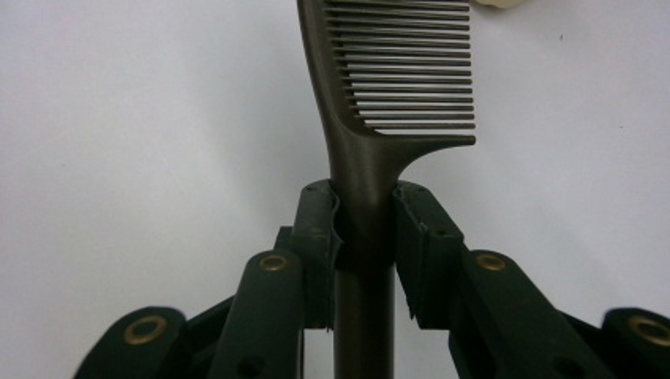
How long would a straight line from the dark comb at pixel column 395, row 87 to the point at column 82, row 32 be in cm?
17.8 cm
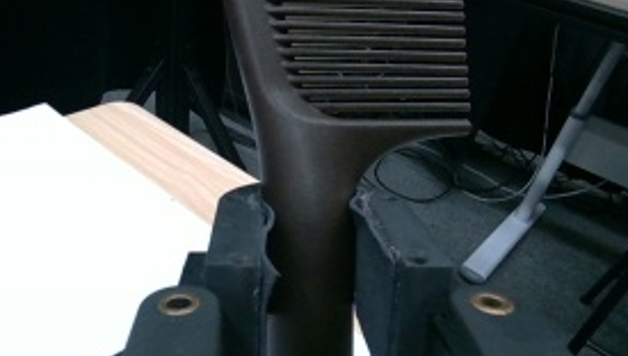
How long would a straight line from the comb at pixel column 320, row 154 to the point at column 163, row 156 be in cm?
41.5 cm
